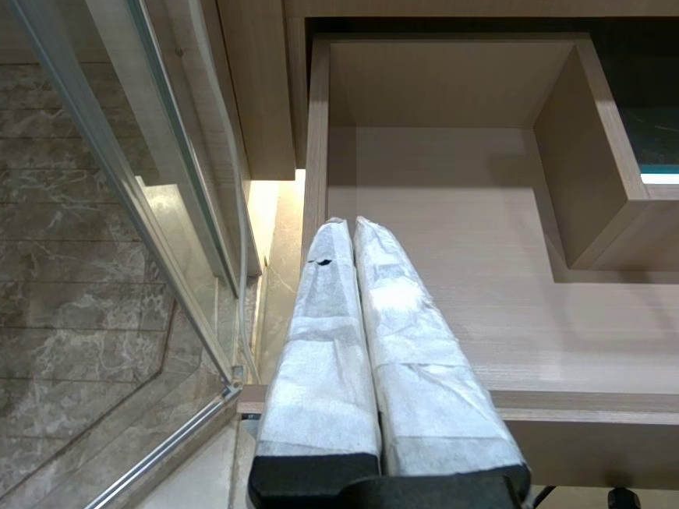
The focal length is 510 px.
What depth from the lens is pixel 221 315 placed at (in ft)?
2.024

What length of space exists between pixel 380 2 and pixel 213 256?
1.057ft

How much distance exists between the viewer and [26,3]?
21.7 cm

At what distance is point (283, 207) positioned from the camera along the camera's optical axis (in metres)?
0.823

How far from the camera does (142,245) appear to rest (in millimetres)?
752

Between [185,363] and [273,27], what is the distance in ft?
1.416

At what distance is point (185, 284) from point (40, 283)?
411 millimetres

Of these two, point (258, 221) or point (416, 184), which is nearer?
point (416, 184)

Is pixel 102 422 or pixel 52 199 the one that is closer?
pixel 102 422

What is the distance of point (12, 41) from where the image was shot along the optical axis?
2.910 ft

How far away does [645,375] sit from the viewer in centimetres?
46.7

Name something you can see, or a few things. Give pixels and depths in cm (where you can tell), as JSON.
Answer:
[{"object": "drawer", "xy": [509, 308], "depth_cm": 49.3}, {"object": "glass partition", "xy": [119, 167]}]

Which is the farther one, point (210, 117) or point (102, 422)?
point (102, 422)

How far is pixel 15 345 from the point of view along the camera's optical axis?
0.658 metres

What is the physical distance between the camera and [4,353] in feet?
2.139

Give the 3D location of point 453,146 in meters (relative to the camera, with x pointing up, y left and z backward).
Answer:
(0.123, -0.129, -0.589)

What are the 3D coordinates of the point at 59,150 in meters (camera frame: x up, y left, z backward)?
(0.182, 0.489, -0.850)

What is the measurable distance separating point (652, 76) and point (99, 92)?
0.736 m
